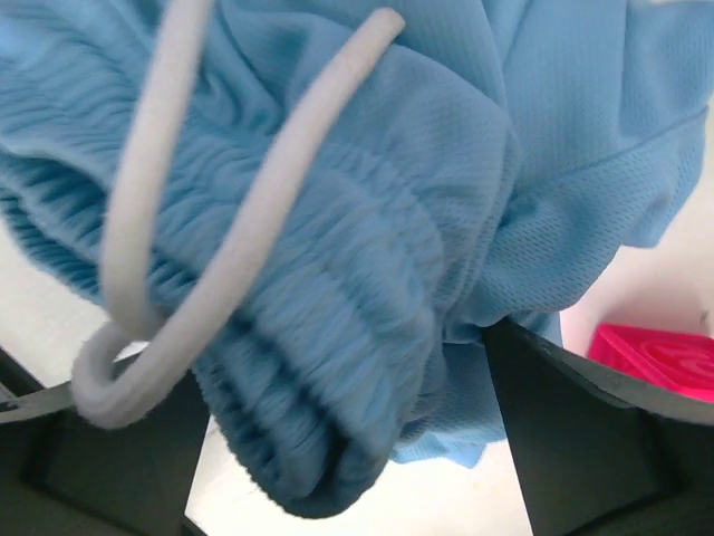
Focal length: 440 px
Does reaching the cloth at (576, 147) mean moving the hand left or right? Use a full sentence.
With the gripper as reference, the cloth at (576, 147) sits to the right.
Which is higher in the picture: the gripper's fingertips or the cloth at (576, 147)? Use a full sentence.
In the picture, the cloth at (576, 147) appears higher than the gripper's fingertips.
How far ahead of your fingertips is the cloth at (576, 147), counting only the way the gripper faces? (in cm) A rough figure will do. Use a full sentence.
In the gripper's forward direction, the gap from the tips to the cloth at (576, 147) measures 2cm.
